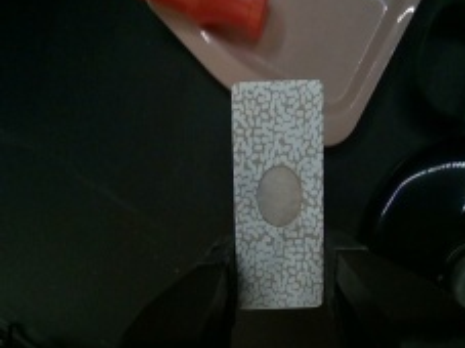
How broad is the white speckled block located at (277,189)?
~3.4 cm.
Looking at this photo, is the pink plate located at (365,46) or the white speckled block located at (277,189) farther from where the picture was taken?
The pink plate.
